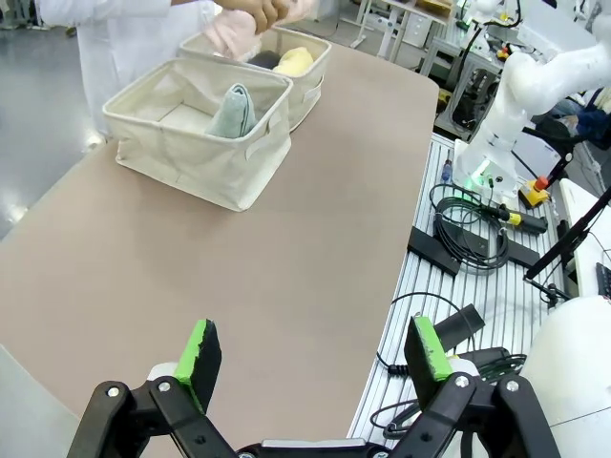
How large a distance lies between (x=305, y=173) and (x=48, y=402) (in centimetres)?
55.8

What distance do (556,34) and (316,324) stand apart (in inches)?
97.35

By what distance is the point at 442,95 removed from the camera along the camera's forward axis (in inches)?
93.91

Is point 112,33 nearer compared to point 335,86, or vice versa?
point 112,33

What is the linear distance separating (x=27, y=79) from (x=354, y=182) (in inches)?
126.00

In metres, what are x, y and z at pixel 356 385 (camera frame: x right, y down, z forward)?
(0.067, 0.196, 0.414)

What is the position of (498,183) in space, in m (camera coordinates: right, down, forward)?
(0.574, -0.146, 0.904)

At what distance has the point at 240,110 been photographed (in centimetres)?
42.2

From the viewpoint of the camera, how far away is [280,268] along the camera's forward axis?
1.637ft

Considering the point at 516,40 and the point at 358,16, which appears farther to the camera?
the point at 358,16

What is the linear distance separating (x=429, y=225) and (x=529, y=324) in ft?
1.152

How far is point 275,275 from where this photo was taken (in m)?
0.492

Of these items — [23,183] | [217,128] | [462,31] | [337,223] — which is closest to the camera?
[217,128]

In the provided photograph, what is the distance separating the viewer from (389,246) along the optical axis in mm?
558

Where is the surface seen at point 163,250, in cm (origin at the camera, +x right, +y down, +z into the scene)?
(-20.7, 2.6, 48.2)

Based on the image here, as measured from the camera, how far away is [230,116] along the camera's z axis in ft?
1.408

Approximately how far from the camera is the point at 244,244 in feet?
1.686

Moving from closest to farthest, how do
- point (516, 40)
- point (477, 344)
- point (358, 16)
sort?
point (477, 344) < point (516, 40) < point (358, 16)

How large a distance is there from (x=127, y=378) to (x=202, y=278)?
17.5cm

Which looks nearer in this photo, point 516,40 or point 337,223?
point 337,223

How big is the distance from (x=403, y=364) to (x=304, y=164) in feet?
1.352

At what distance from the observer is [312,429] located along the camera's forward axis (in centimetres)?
37.1

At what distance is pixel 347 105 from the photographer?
795mm
